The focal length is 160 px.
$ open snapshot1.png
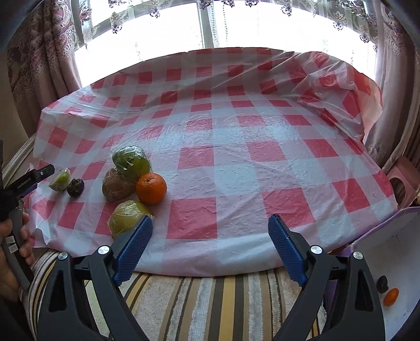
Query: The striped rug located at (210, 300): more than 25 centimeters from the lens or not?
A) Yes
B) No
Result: B
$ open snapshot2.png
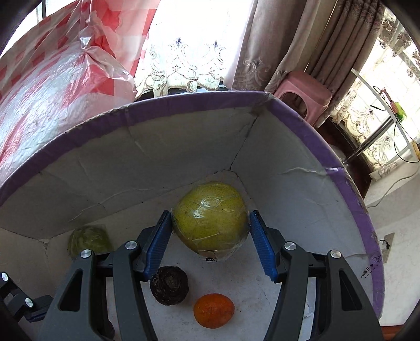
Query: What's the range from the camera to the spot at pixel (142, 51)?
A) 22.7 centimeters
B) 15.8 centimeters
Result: A
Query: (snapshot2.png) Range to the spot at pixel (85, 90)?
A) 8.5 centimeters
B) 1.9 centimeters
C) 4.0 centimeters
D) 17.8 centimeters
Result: A
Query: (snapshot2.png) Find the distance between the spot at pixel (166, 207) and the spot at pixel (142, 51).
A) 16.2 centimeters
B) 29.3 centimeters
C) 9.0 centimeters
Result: B
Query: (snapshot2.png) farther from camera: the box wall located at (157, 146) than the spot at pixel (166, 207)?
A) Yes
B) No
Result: B
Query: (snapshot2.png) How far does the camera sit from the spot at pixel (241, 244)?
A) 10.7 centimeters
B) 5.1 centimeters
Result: A
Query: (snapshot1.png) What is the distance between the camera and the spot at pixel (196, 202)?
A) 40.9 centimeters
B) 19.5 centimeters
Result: B
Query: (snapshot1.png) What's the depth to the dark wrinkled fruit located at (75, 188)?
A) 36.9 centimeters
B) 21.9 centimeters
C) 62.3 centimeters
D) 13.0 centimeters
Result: B
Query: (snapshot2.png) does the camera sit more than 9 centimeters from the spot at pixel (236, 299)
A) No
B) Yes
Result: B
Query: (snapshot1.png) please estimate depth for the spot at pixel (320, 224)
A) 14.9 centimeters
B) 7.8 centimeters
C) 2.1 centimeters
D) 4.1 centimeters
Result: A
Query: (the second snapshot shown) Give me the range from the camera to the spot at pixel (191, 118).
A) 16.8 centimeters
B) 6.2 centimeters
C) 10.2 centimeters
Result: C
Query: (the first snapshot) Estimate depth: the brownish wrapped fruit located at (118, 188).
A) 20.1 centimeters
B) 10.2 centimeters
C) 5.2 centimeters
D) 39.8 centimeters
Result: A
